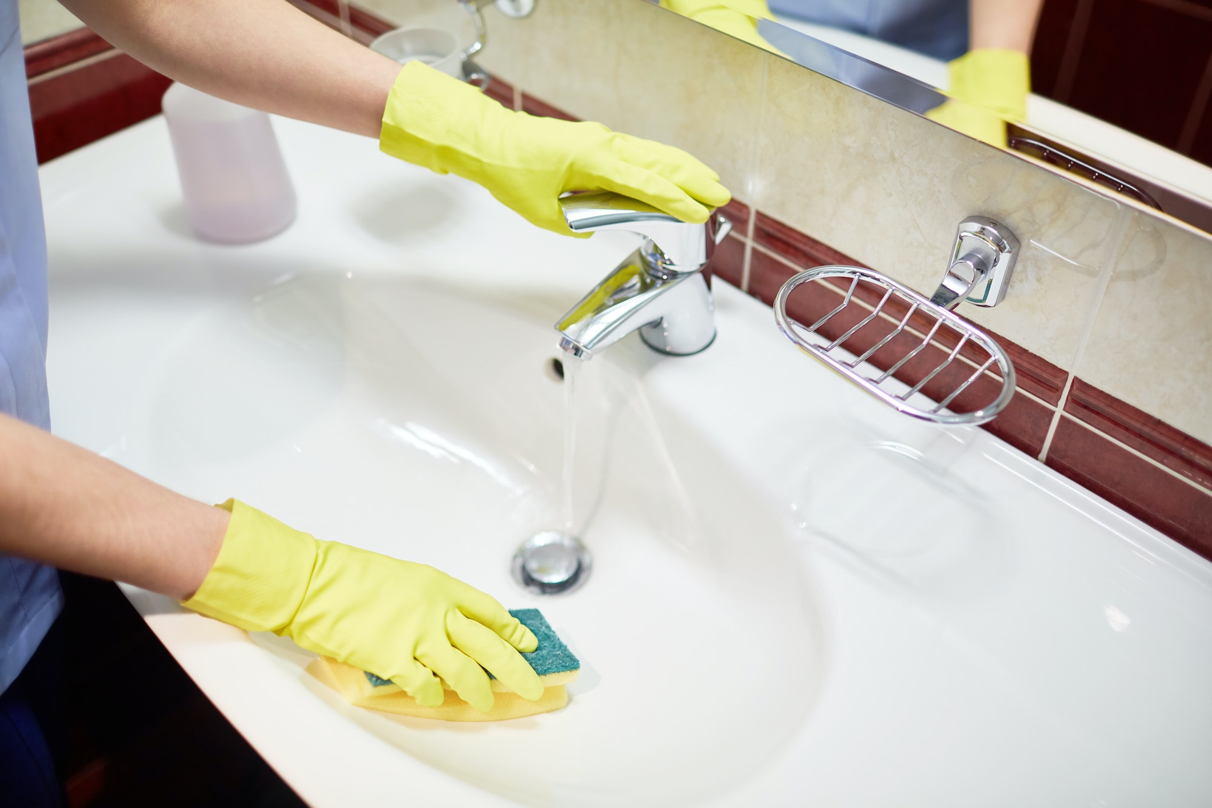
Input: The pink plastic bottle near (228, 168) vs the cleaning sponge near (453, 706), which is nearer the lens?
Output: the cleaning sponge
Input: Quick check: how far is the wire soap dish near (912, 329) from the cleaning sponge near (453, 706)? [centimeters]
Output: 36.1 centimeters
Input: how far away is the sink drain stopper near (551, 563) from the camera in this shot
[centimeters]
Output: 91.9 centimeters
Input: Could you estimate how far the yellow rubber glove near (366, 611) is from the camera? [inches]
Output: 29.2 inches
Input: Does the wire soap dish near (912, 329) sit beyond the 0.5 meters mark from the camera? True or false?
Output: true
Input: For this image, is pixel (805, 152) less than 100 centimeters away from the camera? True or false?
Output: true
